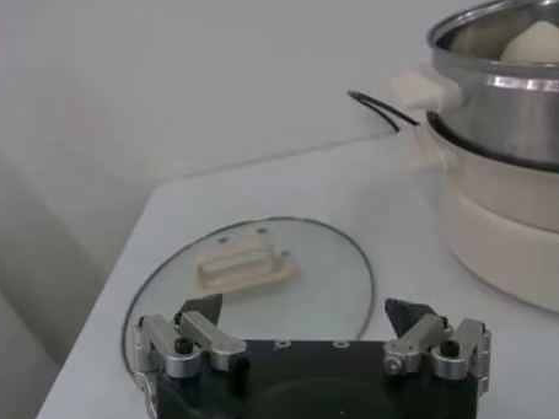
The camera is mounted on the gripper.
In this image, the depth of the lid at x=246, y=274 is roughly 17.1 in.
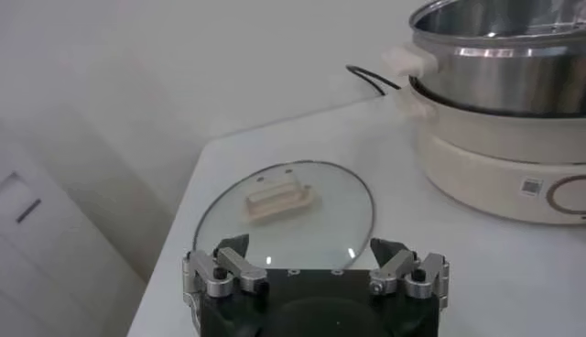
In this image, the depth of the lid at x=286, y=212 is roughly 18.4 in.
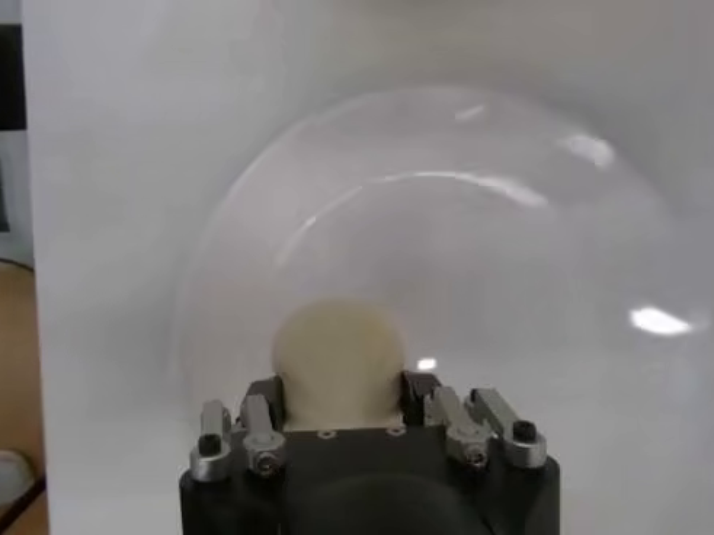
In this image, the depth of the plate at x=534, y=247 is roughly 12.0 in.
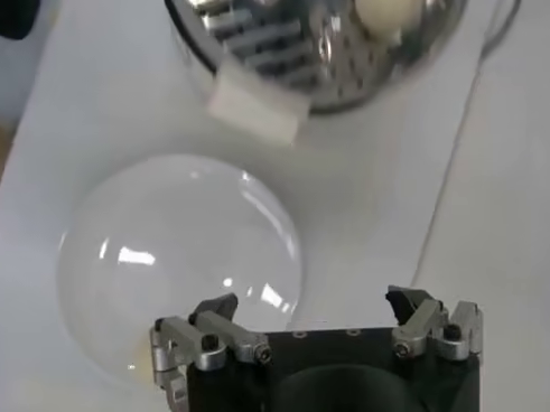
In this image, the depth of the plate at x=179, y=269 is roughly 20.0 in.
